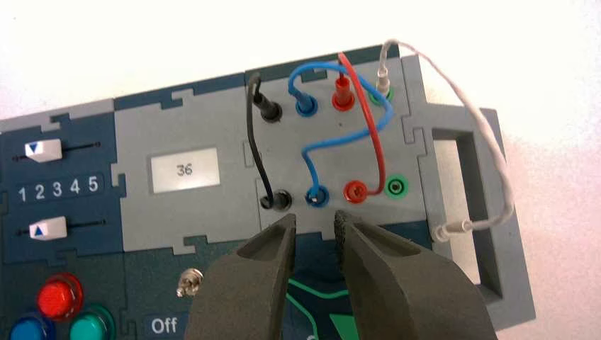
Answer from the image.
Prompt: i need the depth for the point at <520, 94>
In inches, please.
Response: 8.2 in

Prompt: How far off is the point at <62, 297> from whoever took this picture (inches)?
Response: 8.0 in

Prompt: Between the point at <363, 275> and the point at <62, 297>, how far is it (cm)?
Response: 21.4 cm

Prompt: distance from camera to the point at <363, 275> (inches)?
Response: 4.1 in

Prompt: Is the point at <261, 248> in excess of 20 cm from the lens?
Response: no

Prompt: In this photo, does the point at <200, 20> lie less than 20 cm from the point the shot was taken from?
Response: no

